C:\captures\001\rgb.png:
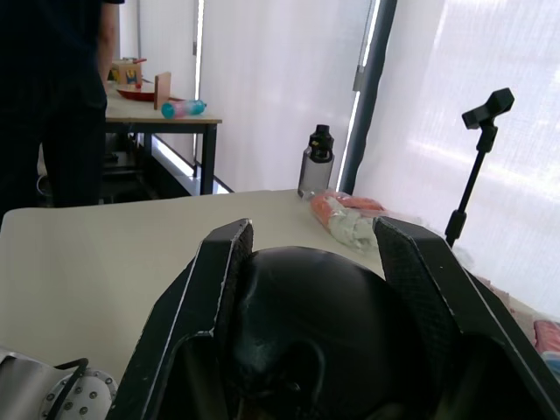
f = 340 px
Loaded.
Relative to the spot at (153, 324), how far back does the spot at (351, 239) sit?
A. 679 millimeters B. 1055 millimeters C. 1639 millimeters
A
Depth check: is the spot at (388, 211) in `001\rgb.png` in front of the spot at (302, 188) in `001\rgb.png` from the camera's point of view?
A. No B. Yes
B
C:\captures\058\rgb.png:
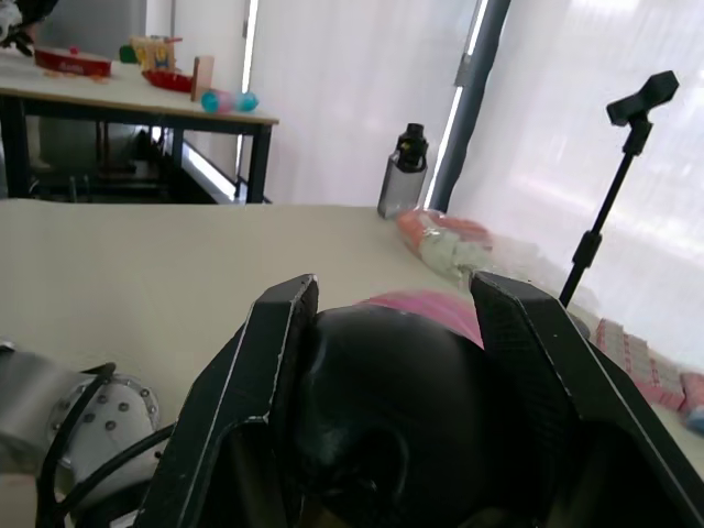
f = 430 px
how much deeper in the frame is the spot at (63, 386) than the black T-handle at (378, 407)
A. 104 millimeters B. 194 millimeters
B
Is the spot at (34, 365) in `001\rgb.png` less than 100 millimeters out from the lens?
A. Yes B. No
B
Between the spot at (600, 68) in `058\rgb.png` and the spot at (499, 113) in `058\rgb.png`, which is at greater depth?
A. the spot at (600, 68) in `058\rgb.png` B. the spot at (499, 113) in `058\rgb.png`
B
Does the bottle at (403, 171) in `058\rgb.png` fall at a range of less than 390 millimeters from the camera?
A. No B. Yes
A
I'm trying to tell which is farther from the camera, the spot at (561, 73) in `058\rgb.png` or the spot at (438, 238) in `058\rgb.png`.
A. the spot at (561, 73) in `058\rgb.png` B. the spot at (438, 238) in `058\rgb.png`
A
